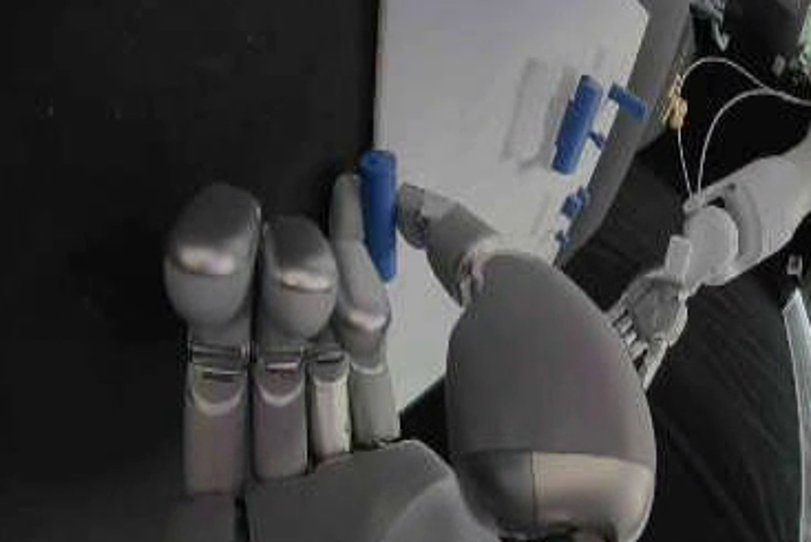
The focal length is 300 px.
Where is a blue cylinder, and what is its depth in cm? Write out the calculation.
Location: (577, 120)
Edges: (558, 172), (592, 80)
Apparent size = sqrt((592 - 558)^2 + (172 - 80)^2) = 98 px
True size ≈ 6.0 cm
Distance = focal length * true size / apparent size = 300 * 6.0 / 98 = 18.4 cm
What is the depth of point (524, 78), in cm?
15.9
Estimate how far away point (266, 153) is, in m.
0.098
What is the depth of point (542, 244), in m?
0.360
